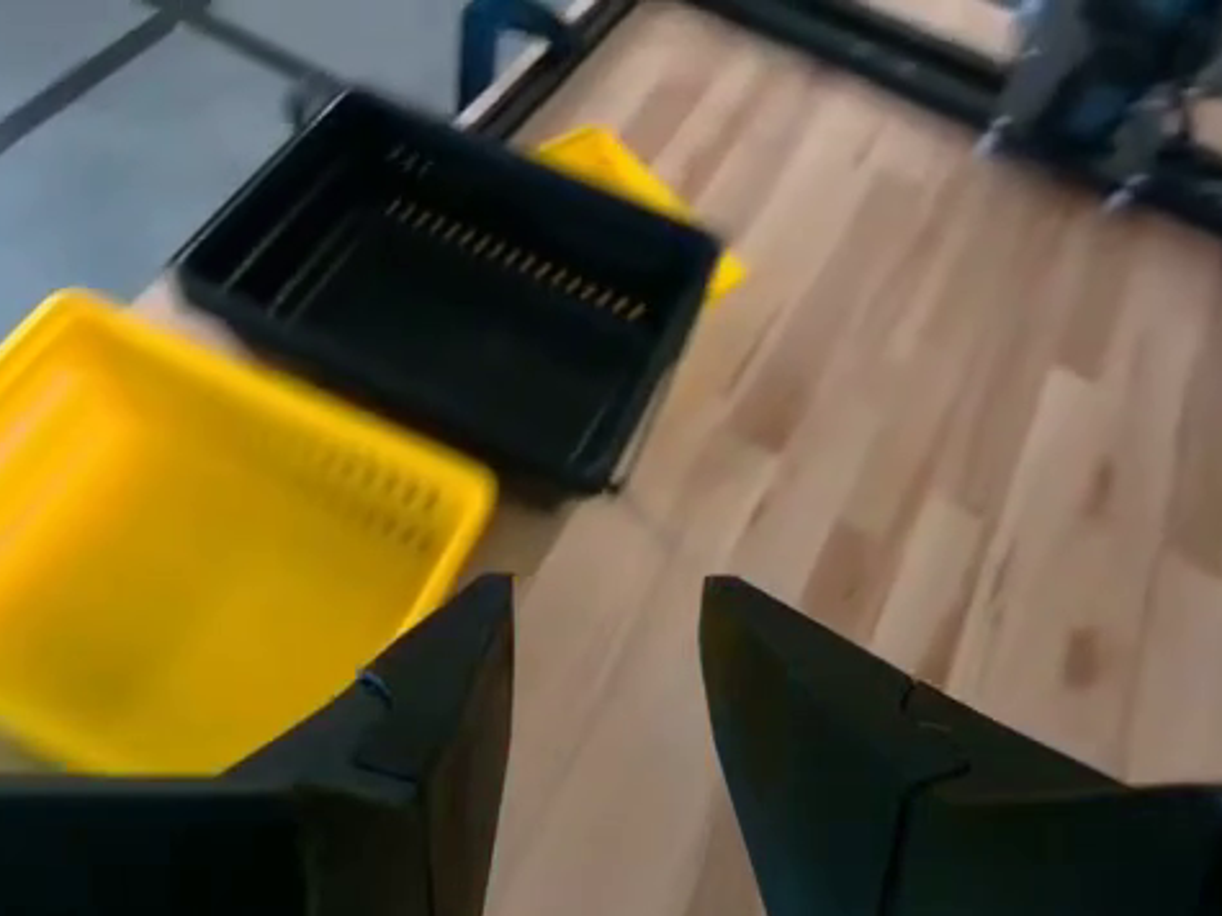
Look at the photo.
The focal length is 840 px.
How much is the width of the black basket, in centimeters? A rough figure will do. Don't use digits.
sixteen centimetres
